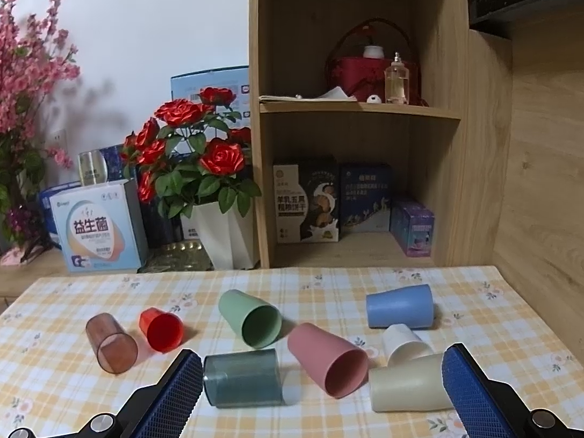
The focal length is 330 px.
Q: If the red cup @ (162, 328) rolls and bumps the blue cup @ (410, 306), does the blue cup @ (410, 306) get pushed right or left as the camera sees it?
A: Right.
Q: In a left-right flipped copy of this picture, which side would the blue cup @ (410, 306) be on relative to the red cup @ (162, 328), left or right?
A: Left.
